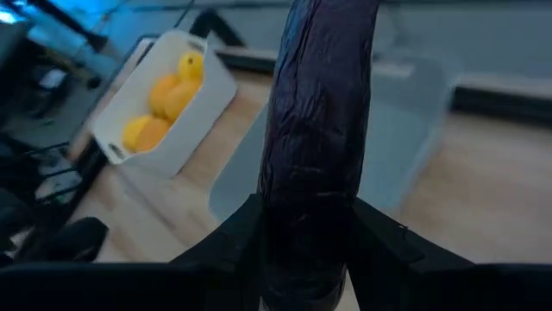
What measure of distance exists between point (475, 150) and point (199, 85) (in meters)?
0.33

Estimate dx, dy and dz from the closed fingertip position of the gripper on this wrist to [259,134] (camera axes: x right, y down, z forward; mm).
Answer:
(-29, -40, 158)

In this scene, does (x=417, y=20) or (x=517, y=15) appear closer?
(x=517, y=15)

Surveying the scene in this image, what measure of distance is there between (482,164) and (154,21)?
112.31 inches

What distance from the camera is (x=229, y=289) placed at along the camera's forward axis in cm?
5.3

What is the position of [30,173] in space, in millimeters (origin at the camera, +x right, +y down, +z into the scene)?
(-497, 31, 559)

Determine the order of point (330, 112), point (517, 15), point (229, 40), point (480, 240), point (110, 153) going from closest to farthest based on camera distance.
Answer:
point (330, 112), point (480, 240), point (110, 153), point (229, 40), point (517, 15)

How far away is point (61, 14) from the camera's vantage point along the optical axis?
2.80 meters

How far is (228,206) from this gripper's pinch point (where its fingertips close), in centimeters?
16.5

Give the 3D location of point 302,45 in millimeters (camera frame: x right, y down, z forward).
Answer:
(7, -34, 86)

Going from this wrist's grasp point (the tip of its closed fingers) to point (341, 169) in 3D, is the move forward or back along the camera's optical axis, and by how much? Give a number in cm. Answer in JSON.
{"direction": "back", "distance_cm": 2.1}

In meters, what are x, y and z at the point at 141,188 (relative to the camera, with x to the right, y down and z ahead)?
(-0.212, 0.048, 0.435)

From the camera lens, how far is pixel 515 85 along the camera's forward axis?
0.772ft

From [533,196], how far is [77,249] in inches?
14.24

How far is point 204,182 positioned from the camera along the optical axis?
1.233 ft

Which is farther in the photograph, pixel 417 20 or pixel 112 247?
pixel 417 20

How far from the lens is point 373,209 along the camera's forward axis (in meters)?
0.09

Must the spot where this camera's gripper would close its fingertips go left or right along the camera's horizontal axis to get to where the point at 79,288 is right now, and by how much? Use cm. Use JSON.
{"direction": "left", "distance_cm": 3.6}

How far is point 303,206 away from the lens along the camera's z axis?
3.56 inches

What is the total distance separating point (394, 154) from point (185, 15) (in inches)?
95.60

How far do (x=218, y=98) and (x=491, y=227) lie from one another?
33.5 cm

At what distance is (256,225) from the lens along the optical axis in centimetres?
7.9

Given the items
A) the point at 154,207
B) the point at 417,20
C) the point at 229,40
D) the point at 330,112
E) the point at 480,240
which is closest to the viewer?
the point at 330,112

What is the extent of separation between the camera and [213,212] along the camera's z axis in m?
0.25

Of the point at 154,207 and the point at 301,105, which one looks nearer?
the point at 301,105

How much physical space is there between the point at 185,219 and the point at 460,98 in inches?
13.17

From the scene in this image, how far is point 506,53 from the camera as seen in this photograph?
3.372ft
